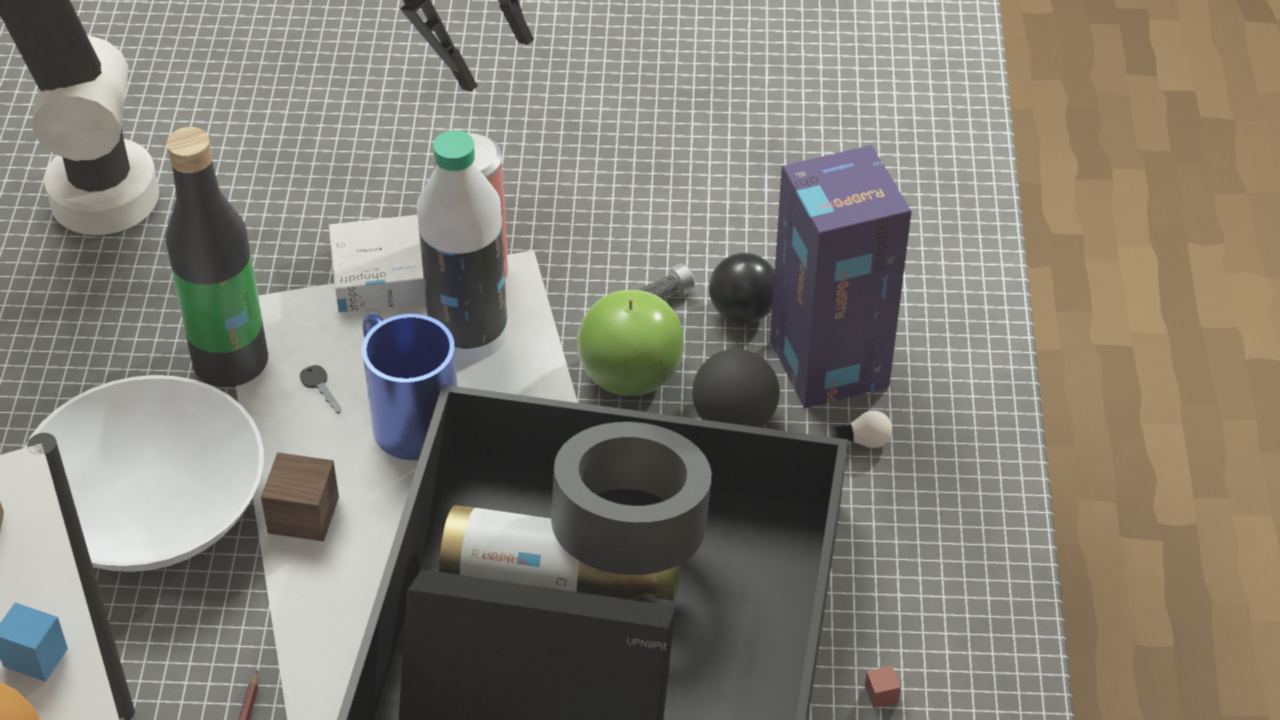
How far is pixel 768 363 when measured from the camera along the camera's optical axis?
67.72 inches

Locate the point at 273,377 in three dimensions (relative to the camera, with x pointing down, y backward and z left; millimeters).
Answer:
(14, -1777, 287)

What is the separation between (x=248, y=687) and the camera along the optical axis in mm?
1577

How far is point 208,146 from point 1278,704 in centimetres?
151.4

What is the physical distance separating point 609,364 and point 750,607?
0.729 feet

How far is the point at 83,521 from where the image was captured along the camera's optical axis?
5.496 ft

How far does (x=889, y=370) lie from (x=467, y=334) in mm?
329

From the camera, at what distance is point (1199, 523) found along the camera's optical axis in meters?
2.756

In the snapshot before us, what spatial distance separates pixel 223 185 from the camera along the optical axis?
192.6 cm

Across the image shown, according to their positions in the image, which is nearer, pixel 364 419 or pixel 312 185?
pixel 364 419

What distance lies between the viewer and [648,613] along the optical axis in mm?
1507

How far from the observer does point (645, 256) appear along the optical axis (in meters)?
1.870

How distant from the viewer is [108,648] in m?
1.502

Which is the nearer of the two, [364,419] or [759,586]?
[759,586]

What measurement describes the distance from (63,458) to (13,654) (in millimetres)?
473

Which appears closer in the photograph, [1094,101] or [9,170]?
[9,170]

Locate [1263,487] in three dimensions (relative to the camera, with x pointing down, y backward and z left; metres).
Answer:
(0.157, -2.795, -0.768)
